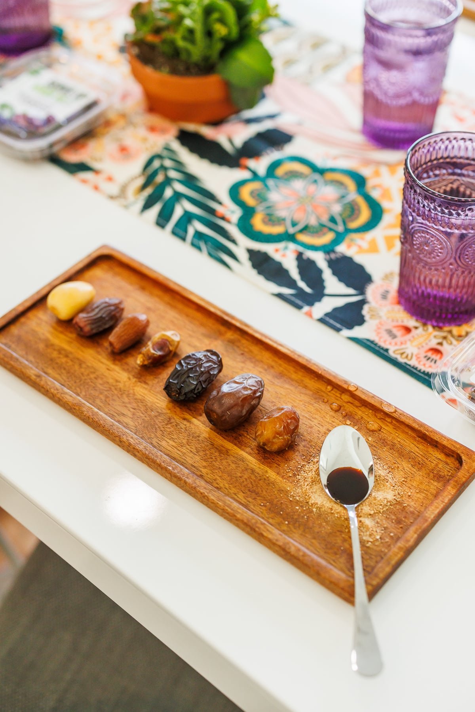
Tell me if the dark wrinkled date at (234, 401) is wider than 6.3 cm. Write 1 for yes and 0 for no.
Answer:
0
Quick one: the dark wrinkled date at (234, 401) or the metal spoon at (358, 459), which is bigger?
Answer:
metal spoon
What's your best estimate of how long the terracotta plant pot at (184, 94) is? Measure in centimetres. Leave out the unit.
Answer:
9.9
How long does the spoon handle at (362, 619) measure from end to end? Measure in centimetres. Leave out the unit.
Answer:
9.7
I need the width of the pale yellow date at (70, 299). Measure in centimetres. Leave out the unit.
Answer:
2.4
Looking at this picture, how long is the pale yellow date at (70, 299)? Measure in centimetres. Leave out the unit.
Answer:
3.6
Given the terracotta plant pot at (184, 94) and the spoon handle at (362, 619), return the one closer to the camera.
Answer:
spoon handle
